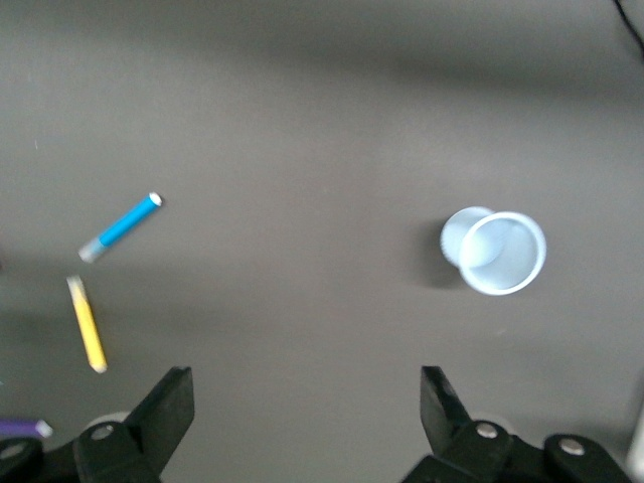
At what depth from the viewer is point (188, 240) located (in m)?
0.52

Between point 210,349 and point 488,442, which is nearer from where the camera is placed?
point 488,442

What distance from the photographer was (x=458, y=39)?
18.50 inches

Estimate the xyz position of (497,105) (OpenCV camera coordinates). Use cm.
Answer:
(21.6, -17.2, 48.3)

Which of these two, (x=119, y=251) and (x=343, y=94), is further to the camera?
(x=119, y=251)

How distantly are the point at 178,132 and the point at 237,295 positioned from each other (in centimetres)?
22.5

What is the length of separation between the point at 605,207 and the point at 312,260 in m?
0.39

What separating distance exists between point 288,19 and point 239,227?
0.26 m

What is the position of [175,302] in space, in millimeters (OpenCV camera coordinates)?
(-204, 81, 532)

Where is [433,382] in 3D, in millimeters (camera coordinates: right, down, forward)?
(37, 48, 132)

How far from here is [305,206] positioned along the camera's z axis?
507 mm

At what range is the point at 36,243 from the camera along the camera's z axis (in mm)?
519

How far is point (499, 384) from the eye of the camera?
1.805ft

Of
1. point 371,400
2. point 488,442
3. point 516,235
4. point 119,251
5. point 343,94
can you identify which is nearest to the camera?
point 488,442

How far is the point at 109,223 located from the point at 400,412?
18.93 inches

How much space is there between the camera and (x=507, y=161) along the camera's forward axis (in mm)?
495

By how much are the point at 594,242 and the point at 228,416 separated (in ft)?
1.84

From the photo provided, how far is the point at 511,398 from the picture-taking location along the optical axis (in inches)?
21.80

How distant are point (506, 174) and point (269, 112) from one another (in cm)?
31.3

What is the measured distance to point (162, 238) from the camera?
51.7 centimetres

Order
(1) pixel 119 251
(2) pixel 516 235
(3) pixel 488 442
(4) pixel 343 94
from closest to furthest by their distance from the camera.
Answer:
(3) pixel 488 442, (2) pixel 516 235, (4) pixel 343 94, (1) pixel 119 251

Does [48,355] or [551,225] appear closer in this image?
[551,225]

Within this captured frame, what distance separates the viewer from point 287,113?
19.16 inches
